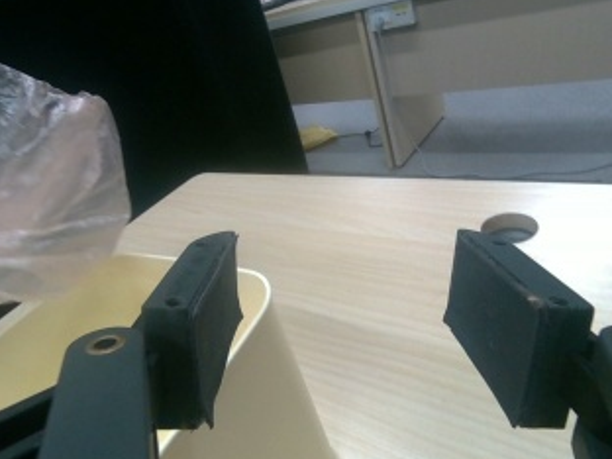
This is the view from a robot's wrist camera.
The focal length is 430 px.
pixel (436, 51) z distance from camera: 1.539 m
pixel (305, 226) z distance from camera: 0.515 m
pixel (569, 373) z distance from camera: 0.068 m
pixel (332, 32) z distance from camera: 1.677 m
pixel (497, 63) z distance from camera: 1.464 m
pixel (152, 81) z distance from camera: 1.278 m
